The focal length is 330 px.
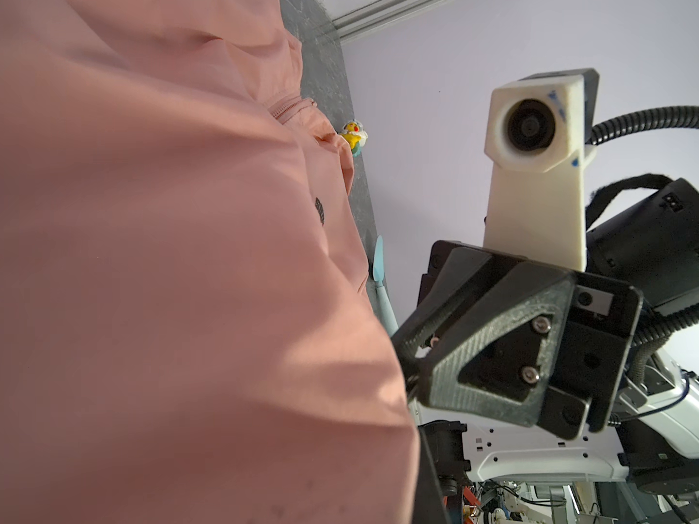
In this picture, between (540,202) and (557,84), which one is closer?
(557,84)

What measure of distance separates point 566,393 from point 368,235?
1.849ft

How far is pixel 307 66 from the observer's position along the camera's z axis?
527mm

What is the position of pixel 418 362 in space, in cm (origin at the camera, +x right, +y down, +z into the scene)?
(2.3, 3.0, 10.4)

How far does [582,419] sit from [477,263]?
0.075m

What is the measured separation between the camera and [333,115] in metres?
0.600

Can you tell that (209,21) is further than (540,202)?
Yes

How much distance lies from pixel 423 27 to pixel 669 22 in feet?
1.503

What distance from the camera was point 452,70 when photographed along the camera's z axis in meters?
0.687

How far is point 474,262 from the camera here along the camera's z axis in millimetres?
148

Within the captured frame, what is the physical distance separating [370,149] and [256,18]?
19.55 inches

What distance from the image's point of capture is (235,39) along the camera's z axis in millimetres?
273

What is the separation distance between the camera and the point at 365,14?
713mm

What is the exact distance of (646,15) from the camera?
1.827 ft

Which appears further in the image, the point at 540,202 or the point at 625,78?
the point at 625,78

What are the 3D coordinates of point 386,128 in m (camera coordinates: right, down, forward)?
(0.089, -0.288, 0.751)

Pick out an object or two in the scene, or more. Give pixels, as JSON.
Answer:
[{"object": "cloth", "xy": [112, 279]}]

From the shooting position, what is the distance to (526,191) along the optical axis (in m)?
0.150
